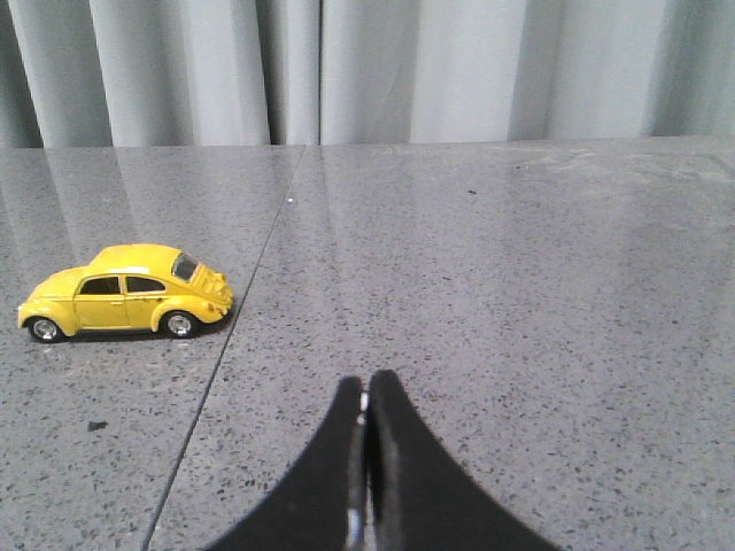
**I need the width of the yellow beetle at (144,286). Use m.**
0.047m or so.

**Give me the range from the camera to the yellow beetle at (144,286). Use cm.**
Close to 28.9cm.

